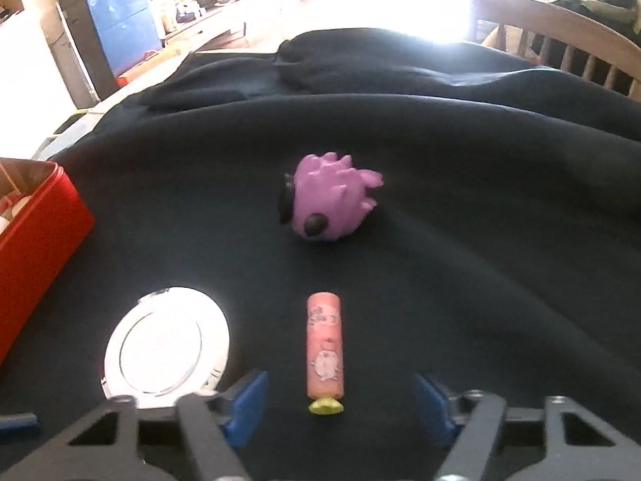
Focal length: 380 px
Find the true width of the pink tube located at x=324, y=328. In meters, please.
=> 0.017 m.
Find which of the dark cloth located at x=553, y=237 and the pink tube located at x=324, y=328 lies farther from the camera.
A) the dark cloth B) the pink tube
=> A
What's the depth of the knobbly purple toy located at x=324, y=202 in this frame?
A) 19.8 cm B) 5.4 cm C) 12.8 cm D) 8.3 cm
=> A
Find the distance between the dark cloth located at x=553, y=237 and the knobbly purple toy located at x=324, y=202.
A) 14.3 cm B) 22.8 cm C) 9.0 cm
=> A
